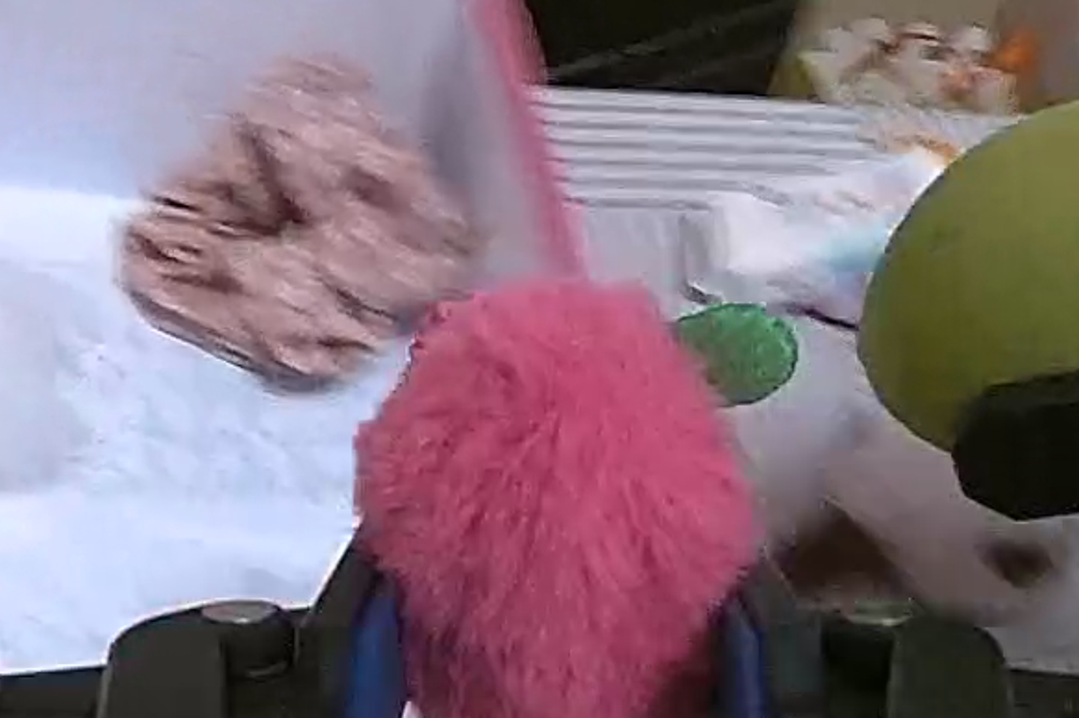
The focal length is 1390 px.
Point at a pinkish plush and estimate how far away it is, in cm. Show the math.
Position in the image: (554, 504)
Endpoints: (395, 583), (756, 520)
Span in pixels = sqrt((756 - 395)^2 + (583 - 520)^2) = 366 px
Physical span ≈ 3.5 cm
Depth = focal length * physical span / span in pixels = 1390 * 3.5 / 366 = 13.3 cm
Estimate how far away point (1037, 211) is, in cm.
15.2
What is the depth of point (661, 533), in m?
0.13
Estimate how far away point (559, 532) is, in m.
0.12
